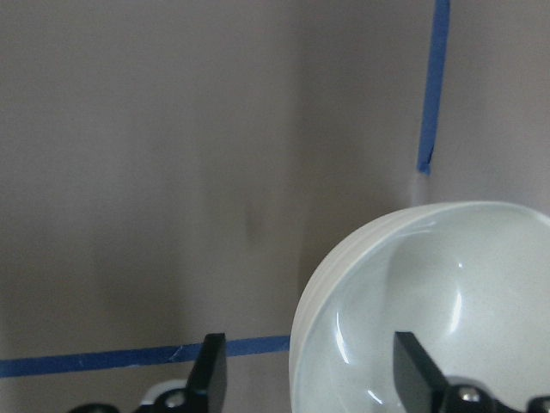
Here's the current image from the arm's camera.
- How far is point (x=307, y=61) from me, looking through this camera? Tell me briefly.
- Somewhere near 7.9 inches.
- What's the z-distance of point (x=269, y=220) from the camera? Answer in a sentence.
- It's about 8.4 inches away.
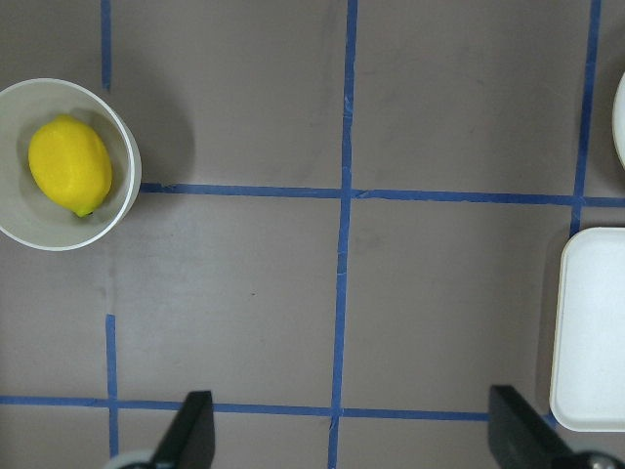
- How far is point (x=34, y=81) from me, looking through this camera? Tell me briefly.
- Somewhere near 15.5 inches.
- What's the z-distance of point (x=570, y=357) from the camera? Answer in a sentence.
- It's about 19.0 inches away.
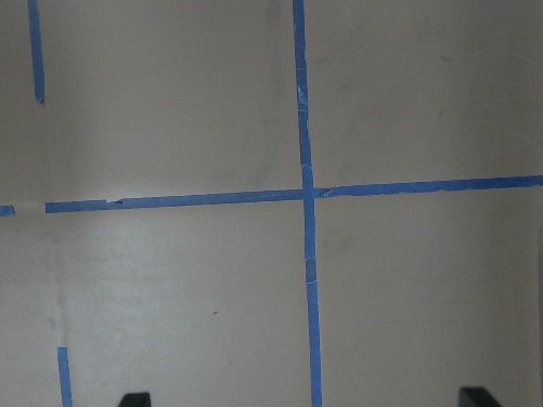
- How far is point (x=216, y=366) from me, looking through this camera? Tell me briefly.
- Somewhere near 19.1 inches.
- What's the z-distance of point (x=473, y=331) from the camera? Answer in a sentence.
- It's about 18.8 inches away.
